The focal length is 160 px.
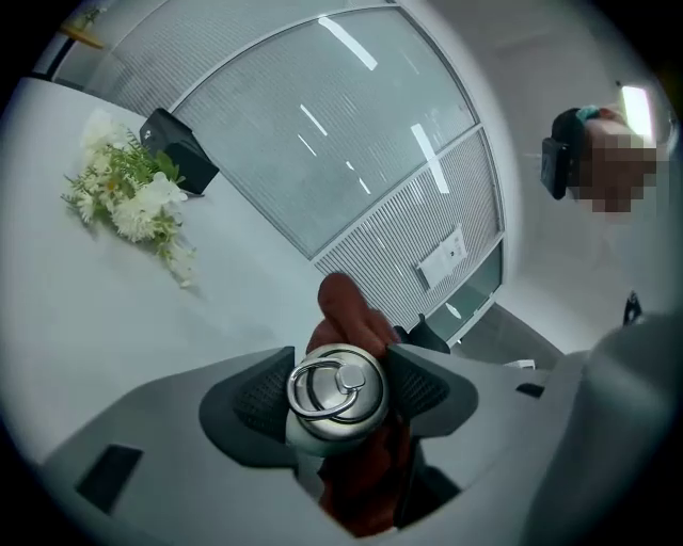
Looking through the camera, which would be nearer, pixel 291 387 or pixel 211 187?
pixel 291 387

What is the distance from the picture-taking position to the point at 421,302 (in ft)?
3.996

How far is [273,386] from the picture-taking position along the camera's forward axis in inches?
2.49

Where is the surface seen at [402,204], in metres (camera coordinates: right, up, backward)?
(0.357, 0.378, -0.846)

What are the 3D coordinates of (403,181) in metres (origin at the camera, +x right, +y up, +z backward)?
(0.351, 0.489, -0.788)

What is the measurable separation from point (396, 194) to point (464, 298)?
1.391 meters

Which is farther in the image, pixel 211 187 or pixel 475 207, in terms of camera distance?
pixel 475 207

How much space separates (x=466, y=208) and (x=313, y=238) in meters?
1.132

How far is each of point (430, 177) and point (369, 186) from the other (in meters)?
0.413

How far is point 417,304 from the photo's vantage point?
121.6 cm

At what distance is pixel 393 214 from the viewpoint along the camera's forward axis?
0.859m

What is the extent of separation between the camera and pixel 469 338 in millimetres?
2863

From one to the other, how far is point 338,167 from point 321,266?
1.678 feet

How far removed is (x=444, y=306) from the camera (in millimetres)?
1381

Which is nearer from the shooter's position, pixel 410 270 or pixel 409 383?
pixel 409 383

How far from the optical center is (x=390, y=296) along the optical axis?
3.606ft

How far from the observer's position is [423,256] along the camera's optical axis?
1.031 m
